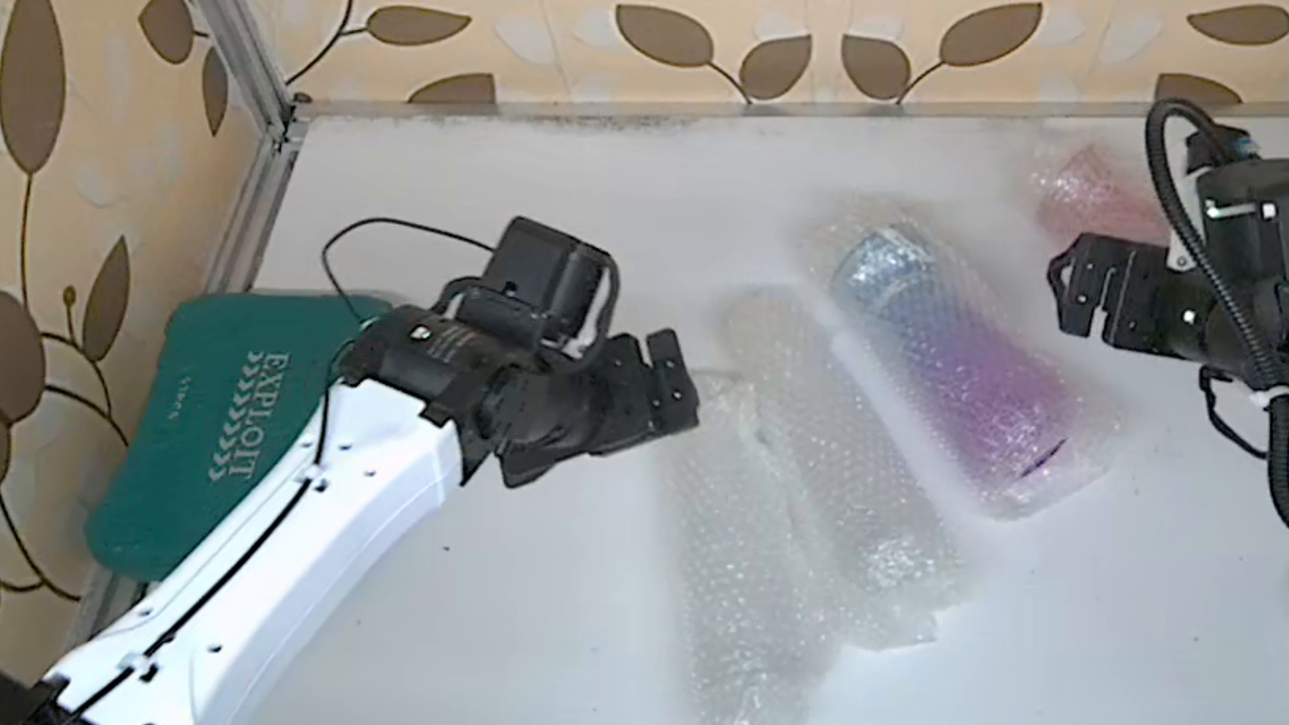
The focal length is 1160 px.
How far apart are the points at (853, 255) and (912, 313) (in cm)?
7.9
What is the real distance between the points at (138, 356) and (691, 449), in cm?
48.3
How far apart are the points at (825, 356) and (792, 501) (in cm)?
17.2
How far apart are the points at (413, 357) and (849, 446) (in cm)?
41.8
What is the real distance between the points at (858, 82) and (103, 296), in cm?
74.3
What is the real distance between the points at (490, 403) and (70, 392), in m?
0.56
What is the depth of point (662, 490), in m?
0.94
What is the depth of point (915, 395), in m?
0.95
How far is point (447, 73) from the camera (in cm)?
123.6
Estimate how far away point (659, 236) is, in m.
1.13
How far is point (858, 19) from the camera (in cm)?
117.9
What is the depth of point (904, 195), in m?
1.10
